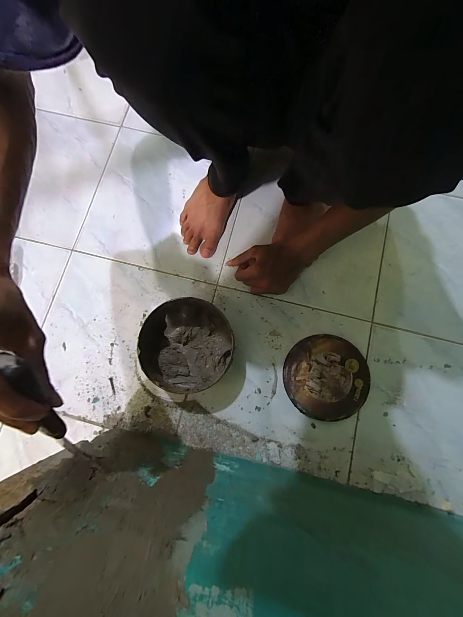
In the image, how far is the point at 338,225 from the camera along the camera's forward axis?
0.393 meters

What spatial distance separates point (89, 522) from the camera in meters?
0.213

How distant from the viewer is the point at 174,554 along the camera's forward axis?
0.197 metres

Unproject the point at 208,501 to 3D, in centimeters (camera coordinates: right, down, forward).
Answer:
(-2.6, 21.6, 28.3)

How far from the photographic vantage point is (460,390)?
452 millimetres

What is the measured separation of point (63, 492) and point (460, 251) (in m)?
0.722

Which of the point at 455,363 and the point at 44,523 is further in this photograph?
the point at 455,363

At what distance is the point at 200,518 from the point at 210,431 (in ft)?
0.649

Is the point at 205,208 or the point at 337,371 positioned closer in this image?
the point at 337,371

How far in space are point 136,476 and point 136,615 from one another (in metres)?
0.166

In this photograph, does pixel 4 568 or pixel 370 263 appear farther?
pixel 370 263

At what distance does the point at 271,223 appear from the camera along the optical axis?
0.533 metres

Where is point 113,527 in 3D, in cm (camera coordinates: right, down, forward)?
(-10.0, 18.5, 21.5)

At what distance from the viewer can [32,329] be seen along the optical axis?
20.9cm

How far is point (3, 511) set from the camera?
19.8cm

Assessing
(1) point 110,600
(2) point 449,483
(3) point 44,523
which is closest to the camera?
(1) point 110,600

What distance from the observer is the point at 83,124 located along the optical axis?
1.892 feet

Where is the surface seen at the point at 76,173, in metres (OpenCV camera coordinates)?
(-0.334, -0.290, 0.563)

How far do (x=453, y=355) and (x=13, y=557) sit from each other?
2.058 ft

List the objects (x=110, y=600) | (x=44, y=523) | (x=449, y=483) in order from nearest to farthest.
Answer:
(x=110, y=600) < (x=44, y=523) < (x=449, y=483)

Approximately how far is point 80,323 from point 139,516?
368mm

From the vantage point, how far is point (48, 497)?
23.1cm

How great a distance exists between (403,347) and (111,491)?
0.499m
